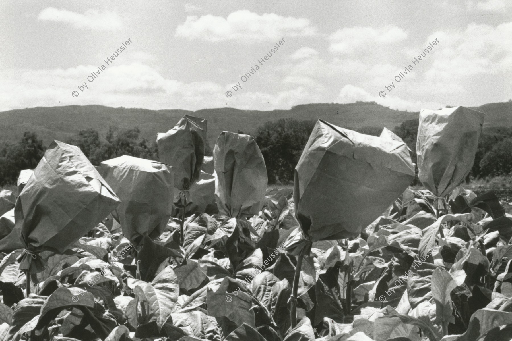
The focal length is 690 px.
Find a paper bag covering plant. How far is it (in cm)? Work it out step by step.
Location: (184, 158)
Edges: (181, 243), (186, 115)
Size in pixels = √((186 - 181)² + (243 - 115)²) = 128 px
Real size ≈ 77.7 cm
Distance = focal length · real size / size in pixels = 690 · 77.7 / 128 = 418.9 cm
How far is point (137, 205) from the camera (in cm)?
317.7
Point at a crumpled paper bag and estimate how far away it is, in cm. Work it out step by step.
Location: (348, 180)
Edges: (297, 218), (401, 140)
Size in pixels = √((401 - 297)² + (218 - 140)²) = 130 px
Real size ≈ 44.9 cm
Distance = focal length · real size / size in pixels = 690 · 44.9 / 130 = 238.3 cm
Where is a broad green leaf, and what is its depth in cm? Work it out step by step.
Location: (160, 295)
Edges: (158, 330), (166, 267)
Size in pixels = √((166 - 158)² + (330 - 267)²) = 64 px
Real size ≈ 23.3 cm
Distance = focal length · real size / size in pixels = 690 · 23.3 / 64 = 251.2 cm
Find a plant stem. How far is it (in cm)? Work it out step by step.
Location: (296, 284)
Edges: (291, 328), (308, 241)
Size in pixels = √((308 - 291)² + (328 - 241)²) = 89 px
Real size ≈ 32.2 cm
Distance = focal length · real size / size in pixels = 690 · 32.2 / 89 = 249.6 cm
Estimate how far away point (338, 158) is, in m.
2.321
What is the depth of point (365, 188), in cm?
235.7
